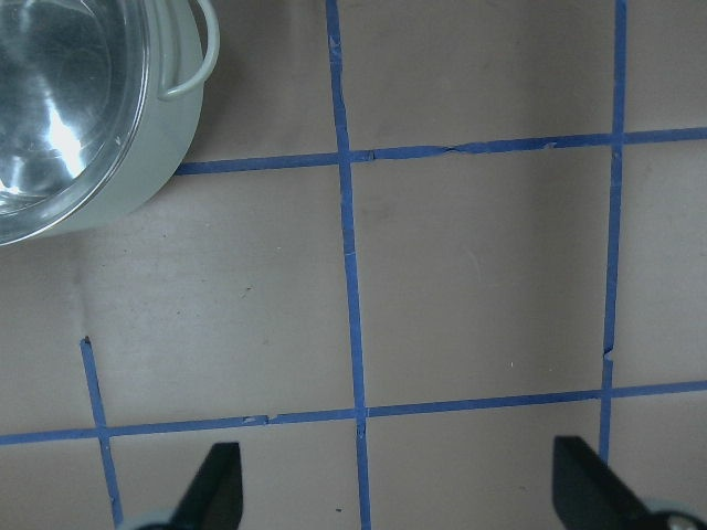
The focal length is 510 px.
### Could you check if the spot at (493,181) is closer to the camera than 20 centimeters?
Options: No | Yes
No

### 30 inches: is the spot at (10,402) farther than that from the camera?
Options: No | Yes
No

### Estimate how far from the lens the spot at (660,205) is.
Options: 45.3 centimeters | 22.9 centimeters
45.3 centimeters

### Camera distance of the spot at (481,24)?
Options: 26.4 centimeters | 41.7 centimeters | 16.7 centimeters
41.7 centimeters

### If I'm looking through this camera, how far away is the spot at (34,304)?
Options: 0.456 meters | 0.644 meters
0.456 meters

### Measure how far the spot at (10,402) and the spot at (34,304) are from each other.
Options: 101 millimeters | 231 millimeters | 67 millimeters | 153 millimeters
101 millimeters

